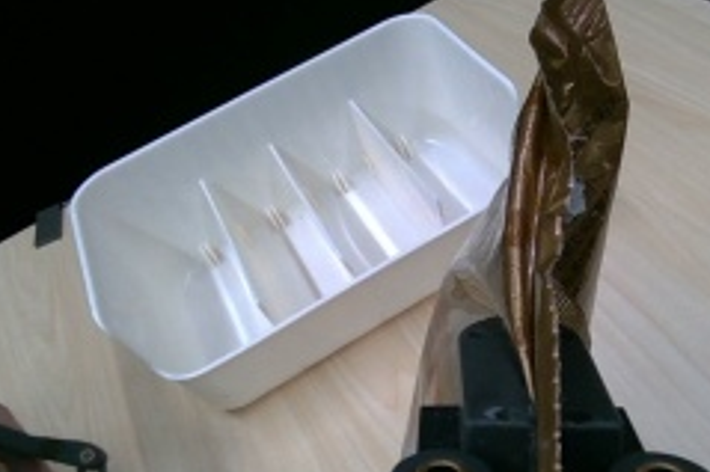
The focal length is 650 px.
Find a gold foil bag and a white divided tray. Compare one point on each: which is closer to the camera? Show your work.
Gold foil bag: pixel (524, 268), depth ≈ 9.3 cm
White divided tray: pixel (274, 227), depth ≈ 43.7 cm
Comparison: 9.3 < 43.7
Closer to the camera: gold foil bag
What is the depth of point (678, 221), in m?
0.37
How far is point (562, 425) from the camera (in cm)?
7.9
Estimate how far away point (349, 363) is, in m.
0.37
